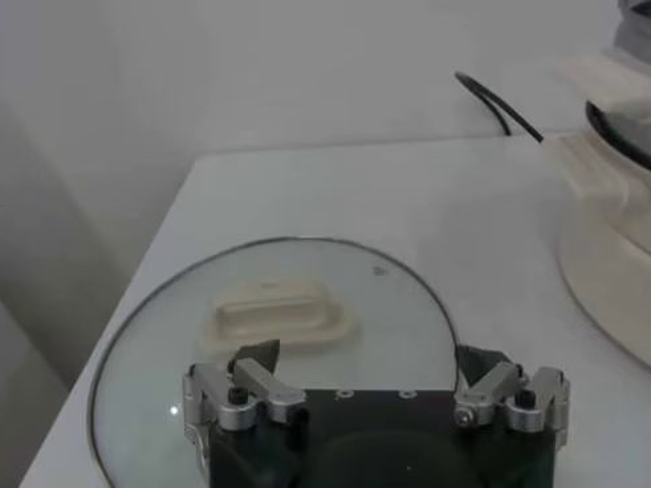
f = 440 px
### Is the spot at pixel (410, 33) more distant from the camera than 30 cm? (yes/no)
Yes

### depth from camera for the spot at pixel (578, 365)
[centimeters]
Measured from the camera, the spot at pixel (578, 365) is 31.4 cm away.

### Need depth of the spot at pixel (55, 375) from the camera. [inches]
From the lens, the spot at pixel (55, 375) is about 27.4 in away.

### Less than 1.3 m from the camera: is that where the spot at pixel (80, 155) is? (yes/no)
Yes

